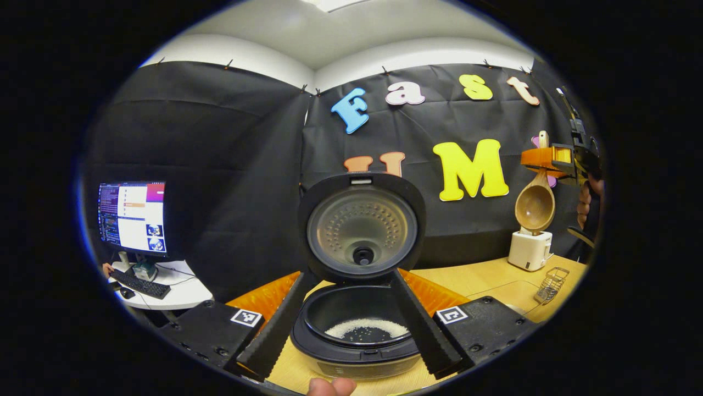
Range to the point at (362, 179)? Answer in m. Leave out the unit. 0.236
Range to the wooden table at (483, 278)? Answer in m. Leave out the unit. 0.428
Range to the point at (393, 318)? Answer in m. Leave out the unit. 0.265
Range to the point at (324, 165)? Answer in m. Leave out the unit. 0.933
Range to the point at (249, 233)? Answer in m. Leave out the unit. 0.732
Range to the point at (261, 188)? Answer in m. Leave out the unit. 0.798
